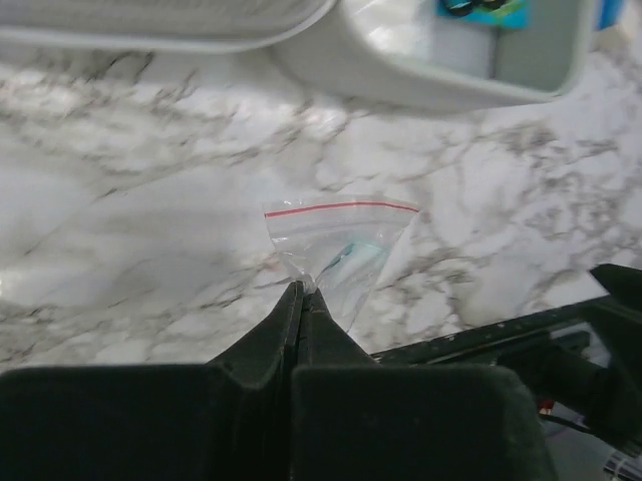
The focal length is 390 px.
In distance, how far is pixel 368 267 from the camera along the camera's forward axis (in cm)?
17.8

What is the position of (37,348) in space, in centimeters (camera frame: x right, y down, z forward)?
(-16.4, 5.9, 22.2)

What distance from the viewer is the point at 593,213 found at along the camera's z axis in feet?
1.646

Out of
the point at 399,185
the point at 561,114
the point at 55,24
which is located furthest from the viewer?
the point at 561,114

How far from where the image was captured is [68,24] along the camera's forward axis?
0.524 feet

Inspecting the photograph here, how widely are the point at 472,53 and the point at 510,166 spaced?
0.121 metres

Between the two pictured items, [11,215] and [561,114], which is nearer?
[11,215]

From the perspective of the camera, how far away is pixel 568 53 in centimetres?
29.2

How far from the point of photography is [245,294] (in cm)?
28.0

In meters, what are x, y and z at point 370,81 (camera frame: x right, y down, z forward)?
(0.029, -0.101, 0.242)

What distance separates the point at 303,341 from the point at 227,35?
0.470 ft

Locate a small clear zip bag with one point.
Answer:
(346, 251)

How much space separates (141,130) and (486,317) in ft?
1.239

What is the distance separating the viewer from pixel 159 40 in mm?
168

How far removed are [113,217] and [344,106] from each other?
0.174 m

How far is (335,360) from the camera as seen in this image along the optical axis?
3.05 inches

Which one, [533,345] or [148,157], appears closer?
[148,157]

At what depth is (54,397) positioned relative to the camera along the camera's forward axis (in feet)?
0.105
